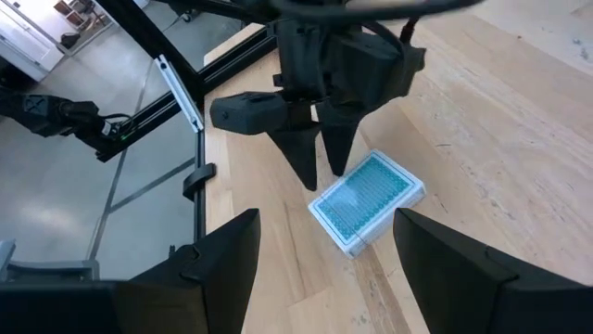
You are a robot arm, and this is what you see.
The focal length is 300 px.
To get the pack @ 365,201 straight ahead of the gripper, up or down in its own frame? Go down.
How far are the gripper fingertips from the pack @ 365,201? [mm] My estimate: 172 mm.
